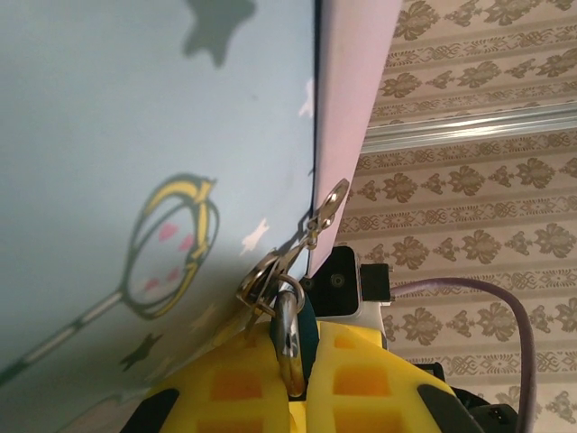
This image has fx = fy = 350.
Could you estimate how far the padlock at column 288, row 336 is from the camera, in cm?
7.2 centimetres
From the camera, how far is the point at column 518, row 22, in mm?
518 millimetres
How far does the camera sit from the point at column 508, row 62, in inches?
23.5 inches
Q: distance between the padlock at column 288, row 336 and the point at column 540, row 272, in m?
0.746 metres
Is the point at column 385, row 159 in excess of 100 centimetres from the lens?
no
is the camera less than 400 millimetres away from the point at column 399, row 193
no
